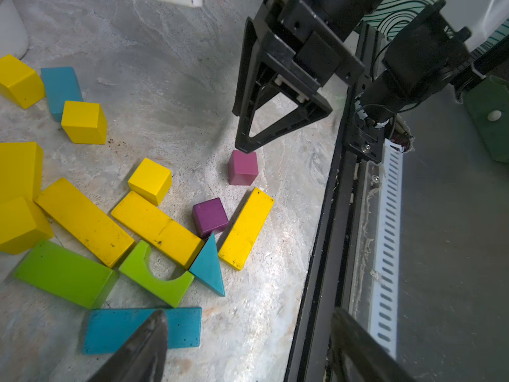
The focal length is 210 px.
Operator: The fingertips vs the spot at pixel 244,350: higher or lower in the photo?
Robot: higher
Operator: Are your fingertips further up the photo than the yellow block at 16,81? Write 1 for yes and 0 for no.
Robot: 0
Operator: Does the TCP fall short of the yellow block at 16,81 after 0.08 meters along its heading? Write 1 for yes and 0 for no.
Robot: 1
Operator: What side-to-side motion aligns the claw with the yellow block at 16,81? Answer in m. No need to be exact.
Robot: left: 0.23 meters
